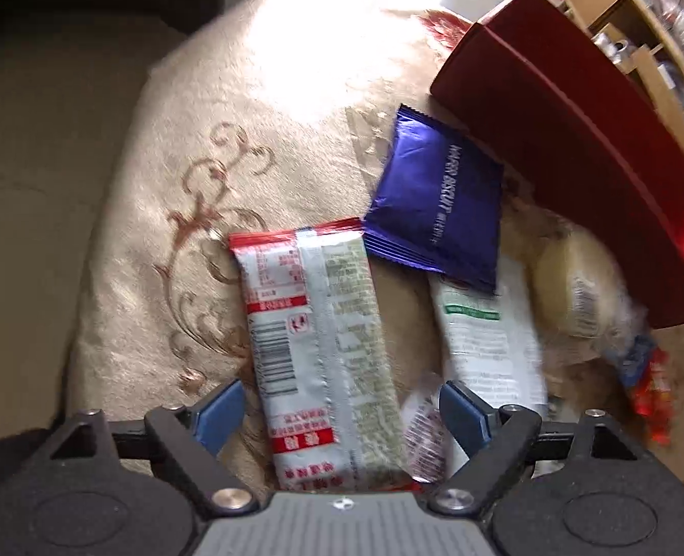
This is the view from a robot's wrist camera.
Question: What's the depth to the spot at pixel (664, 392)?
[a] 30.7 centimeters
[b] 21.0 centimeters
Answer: [b] 21.0 centimeters

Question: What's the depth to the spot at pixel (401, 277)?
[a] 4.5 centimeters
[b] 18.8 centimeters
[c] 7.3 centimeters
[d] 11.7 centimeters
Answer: [b] 18.8 centimeters

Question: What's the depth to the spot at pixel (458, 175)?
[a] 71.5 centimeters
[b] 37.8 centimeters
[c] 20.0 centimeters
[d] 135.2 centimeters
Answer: [c] 20.0 centimeters

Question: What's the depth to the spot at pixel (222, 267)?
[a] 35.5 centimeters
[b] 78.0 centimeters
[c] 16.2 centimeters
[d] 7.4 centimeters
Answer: [c] 16.2 centimeters

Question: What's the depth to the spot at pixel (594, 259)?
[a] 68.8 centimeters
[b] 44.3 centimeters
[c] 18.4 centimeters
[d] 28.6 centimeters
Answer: [c] 18.4 centimeters

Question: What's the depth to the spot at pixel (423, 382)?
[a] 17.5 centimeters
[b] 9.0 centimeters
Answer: [a] 17.5 centimeters

